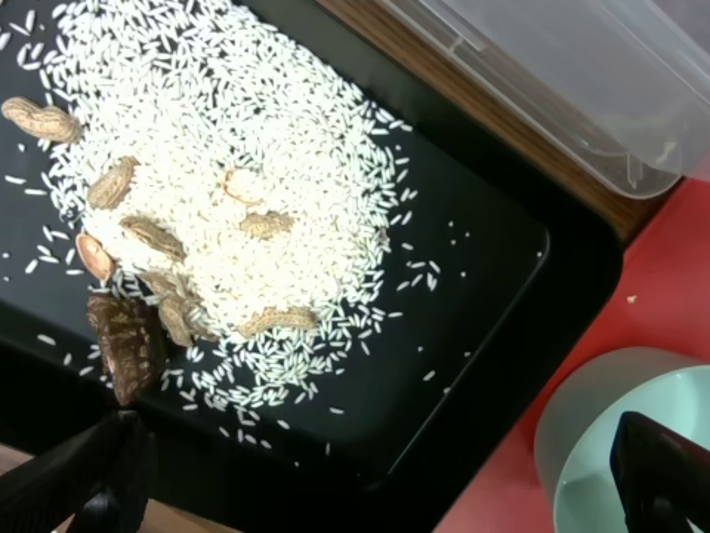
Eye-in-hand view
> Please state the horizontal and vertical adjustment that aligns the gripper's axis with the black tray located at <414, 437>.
right 1.6cm and down 11.1cm
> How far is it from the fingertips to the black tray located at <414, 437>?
15.7cm
